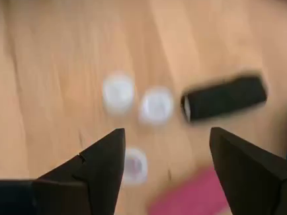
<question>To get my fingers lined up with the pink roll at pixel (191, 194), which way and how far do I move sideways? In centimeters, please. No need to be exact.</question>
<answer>4 cm right</answer>
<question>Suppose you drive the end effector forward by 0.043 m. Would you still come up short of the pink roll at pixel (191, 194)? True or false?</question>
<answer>true</answer>
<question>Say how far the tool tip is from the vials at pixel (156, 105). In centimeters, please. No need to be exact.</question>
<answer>16 cm</answer>
